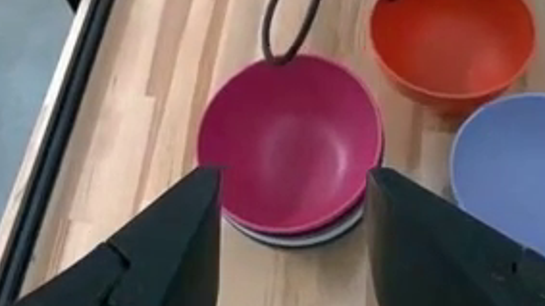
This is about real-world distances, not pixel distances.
point <364, 72> / point <12, 237> distance:
395 mm.
3D dist point <455, 179> to point <77, 303>:
500 mm.
point <103, 141> → point <363, 174> length:
291 mm.
point <455, 179> depth from viewpoint:
533 mm.
further back: point <103, 141> or point <363, 174>:
Point <103, 141>.
point <12, 237> observed depth:
612 mm.
